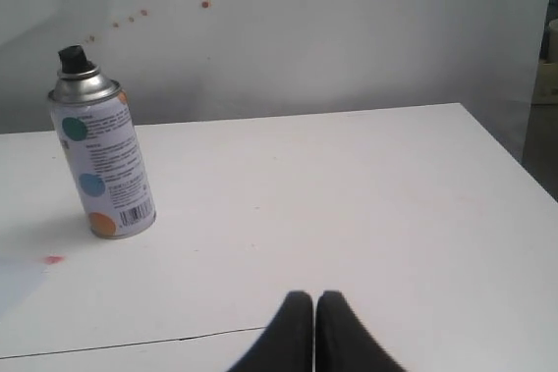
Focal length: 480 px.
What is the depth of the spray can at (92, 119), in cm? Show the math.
Actual span ≈ 17.0 cm
Opposite edges: (70, 46), (128, 236)
Span in pixels = √((128 − 70)² + (236 − 46)²) = 199 px
Depth = focal length × actual span ÷ span in pixels = 480 × 17.0 ÷ 199 = 41.0 cm
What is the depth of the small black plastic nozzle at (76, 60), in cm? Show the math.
Actual span ≈ 2.2 cm
Opposite edges: (74, 45), (78, 73)
Span in pixels = √((78 − 74)² + (73 − 45)²) = 28 px
Depth = focal length × actual span ÷ span in pixels = 480 × 2.2 ÷ 28 = 37.7 cm
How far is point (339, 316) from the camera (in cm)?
10.3
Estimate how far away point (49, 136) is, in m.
0.654
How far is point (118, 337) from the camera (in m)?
0.355
